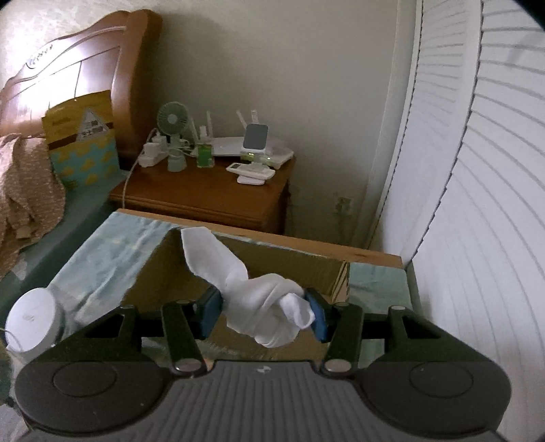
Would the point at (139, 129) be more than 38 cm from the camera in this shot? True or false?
True.
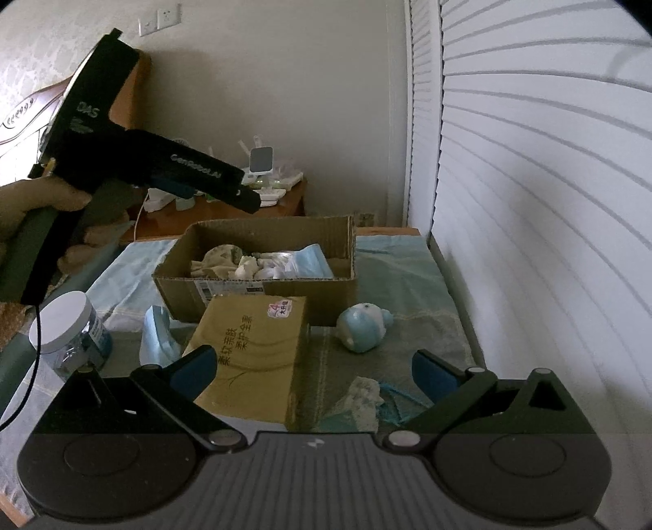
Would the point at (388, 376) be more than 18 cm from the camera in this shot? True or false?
True.
